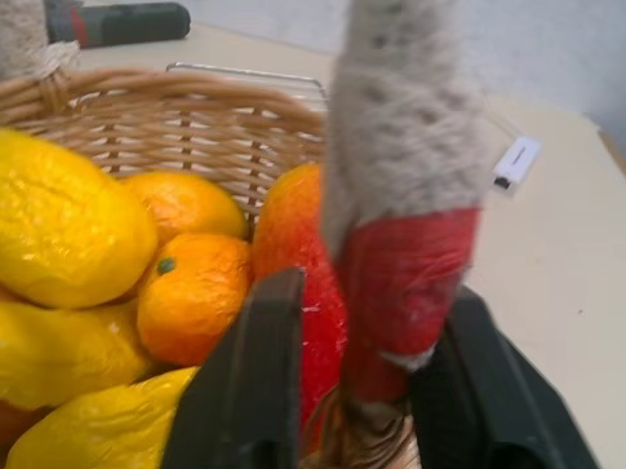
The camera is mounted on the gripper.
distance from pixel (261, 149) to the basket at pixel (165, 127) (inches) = 1.9
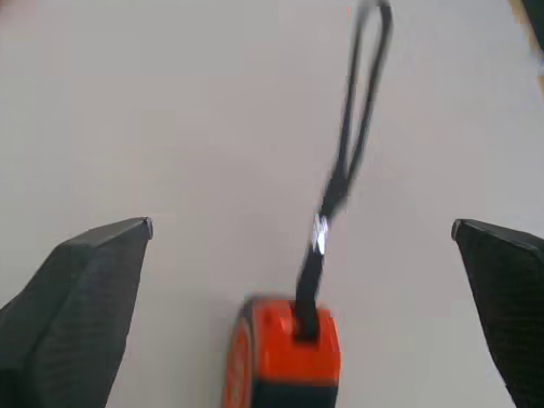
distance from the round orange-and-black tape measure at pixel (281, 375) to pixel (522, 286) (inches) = 2.9
